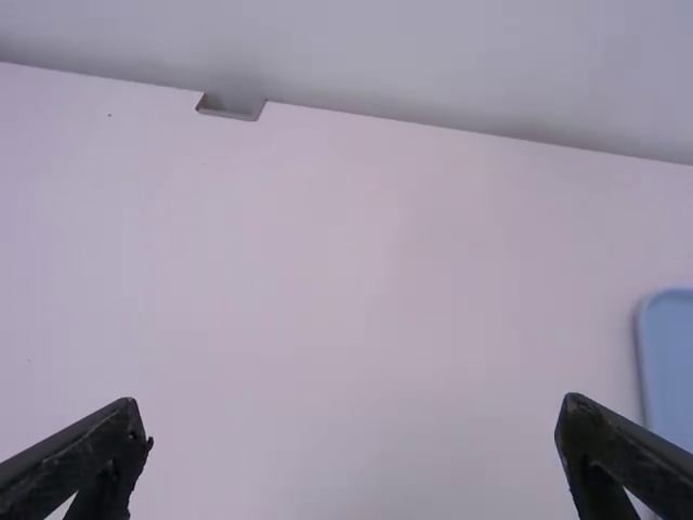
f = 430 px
What lateral correction lines the TCP up with the blue tray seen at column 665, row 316? Reply in plain English.
Maybe 21.9 centimetres to the right.
How far must the end effector move forward until its tips are level with the blue tray? Reply in plain English.
About 17.8 centimetres, forward only.
